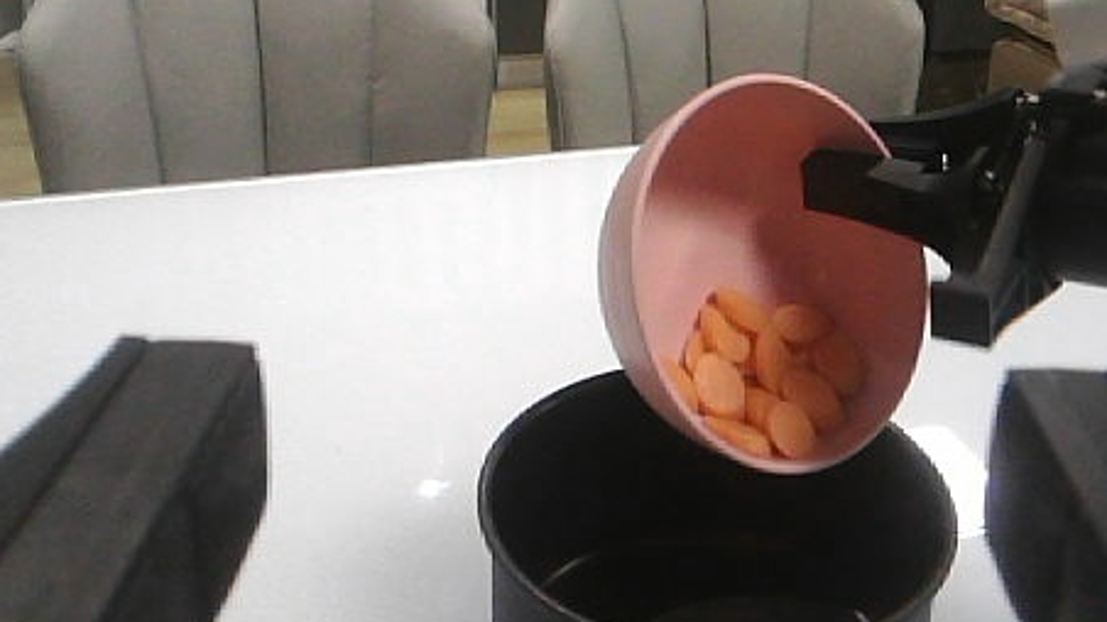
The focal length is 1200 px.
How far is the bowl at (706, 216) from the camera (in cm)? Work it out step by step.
True size: about 13.0 cm
Opposite edges: (693, 98), (830, 465)
Apparent size = sqrt((830 - 693)^2 + (465 - 98)^2) = 392 px
Depth = focal length * true size / apparent size = 1200 * 13.0 / 392 = 39.8 cm
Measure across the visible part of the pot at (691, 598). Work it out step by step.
True size: about 14.6 cm
Opposite edges: (493, 582), (939, 582)
Apparent size = 939 - 493 = 446 px
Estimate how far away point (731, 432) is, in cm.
39.6
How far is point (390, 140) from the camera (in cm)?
136.0
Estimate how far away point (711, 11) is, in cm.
148.4
